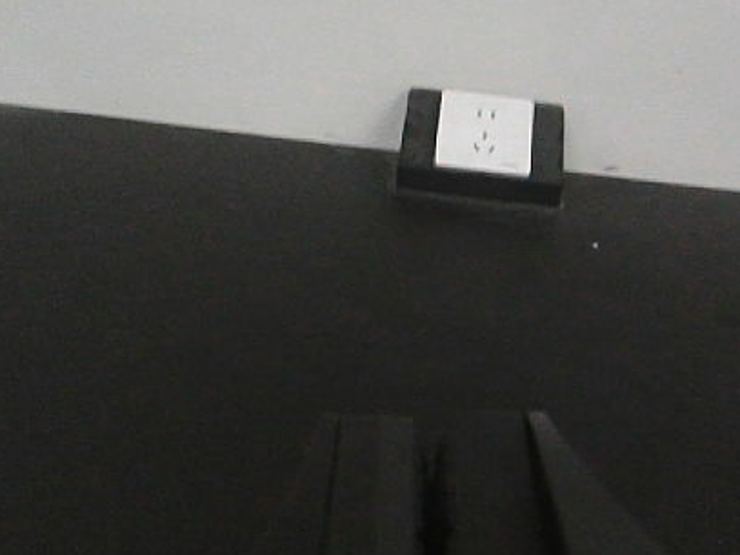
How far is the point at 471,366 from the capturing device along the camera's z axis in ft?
1.910

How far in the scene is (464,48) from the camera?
2.695 feet

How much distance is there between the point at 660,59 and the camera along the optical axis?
806 millimetres

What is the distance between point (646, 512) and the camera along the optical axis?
0.481m

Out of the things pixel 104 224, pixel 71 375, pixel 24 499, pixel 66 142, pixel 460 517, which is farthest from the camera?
pixel 66 142

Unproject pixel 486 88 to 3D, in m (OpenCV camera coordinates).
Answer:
(0.110, -0.179, 0.838)

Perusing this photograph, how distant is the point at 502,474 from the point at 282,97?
79.3 cm

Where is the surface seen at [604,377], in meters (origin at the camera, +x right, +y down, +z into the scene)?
(0.153, 0.065, 0.582)

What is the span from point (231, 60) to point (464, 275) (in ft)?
1.098

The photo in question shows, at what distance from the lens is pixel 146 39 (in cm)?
85.1

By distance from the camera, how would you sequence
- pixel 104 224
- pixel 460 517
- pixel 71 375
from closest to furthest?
pixel 460 517
pixel 71 375
pixel 104 224

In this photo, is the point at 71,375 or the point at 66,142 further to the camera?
the point at 66,142

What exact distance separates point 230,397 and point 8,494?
0.415 ft

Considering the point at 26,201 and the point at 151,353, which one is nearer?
the point at 151,353

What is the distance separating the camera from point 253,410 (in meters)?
0.531

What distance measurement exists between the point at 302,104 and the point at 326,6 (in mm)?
99

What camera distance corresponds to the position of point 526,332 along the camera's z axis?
62.2 centimetres

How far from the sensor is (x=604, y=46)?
2.644 feet

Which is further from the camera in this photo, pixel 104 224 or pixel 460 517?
pixel 104 224

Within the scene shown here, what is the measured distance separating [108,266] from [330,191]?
212mm

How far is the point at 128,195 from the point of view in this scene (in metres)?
0.750

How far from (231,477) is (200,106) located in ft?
1.605

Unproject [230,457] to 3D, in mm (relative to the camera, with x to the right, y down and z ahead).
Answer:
(-75, 97, 496)
